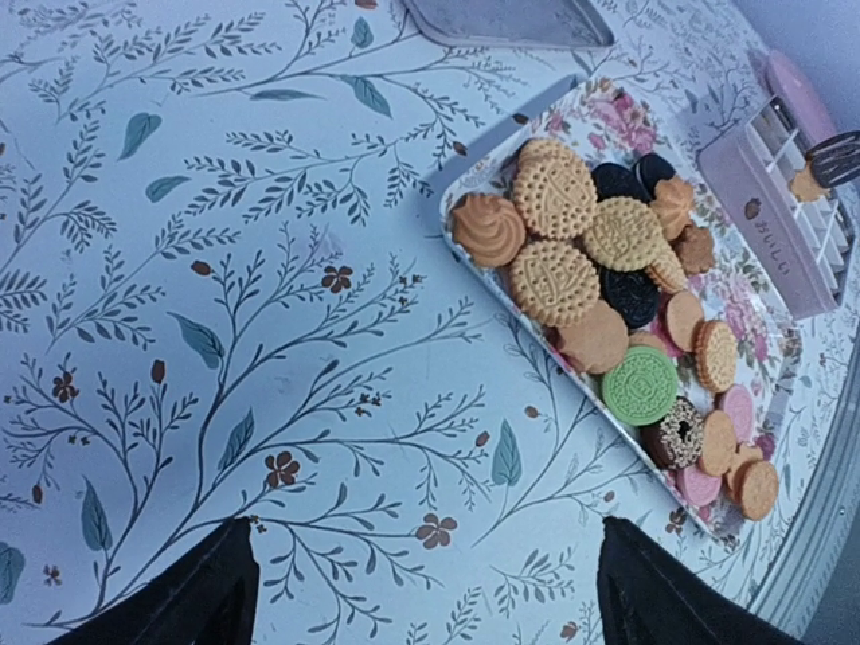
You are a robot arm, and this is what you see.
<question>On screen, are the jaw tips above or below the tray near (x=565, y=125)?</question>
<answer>Below.</answer>
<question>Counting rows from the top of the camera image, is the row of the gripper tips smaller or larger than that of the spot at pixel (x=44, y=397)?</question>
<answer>Larger.</answer>
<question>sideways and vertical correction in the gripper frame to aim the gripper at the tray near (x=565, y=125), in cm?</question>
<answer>Right by 9.3 cm / up by 8.2 cm.</answer>
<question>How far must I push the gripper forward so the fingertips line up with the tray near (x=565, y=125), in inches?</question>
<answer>About 9.8 in.</answer>
